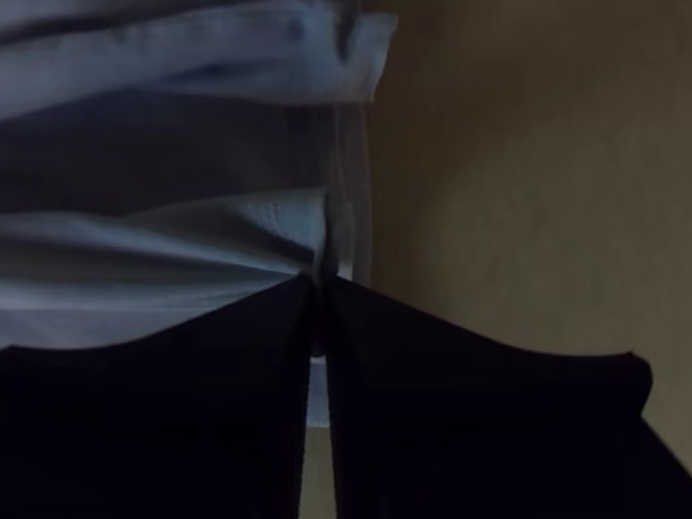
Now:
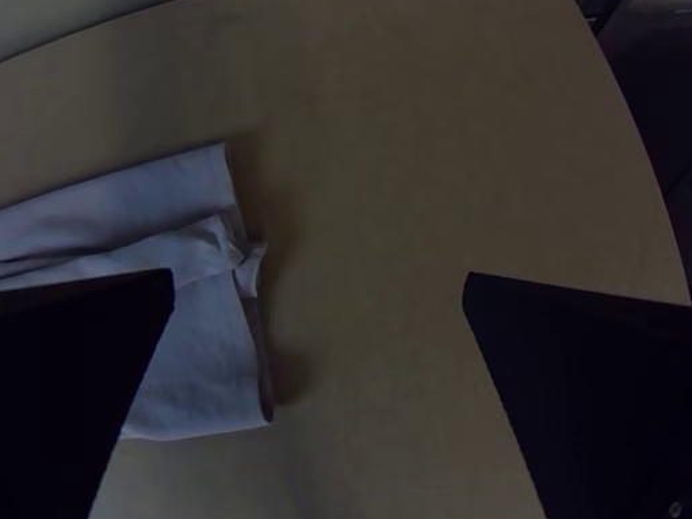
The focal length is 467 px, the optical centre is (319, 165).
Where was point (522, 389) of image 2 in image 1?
on the gripper
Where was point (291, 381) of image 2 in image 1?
[415, 266]
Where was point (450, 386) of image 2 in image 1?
[636, 293]
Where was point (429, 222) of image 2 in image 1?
[643, 35]
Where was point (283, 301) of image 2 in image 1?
[418, 122]
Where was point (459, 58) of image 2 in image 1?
out of view
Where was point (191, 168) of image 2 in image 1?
out of view
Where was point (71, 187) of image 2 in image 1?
out of view
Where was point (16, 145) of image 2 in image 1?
out of view
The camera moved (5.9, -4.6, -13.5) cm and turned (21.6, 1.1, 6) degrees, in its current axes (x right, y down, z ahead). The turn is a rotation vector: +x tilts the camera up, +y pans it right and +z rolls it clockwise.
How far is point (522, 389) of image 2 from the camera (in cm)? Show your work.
Match in image 1: it moves with the camera, so can't triangulate
Estimated depth ≈ 7.8 cm
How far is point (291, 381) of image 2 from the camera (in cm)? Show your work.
Match in image 1: (415, 266)
Lens distortion: too large to triangulate
Estimated depth ≈ 28.3 cm
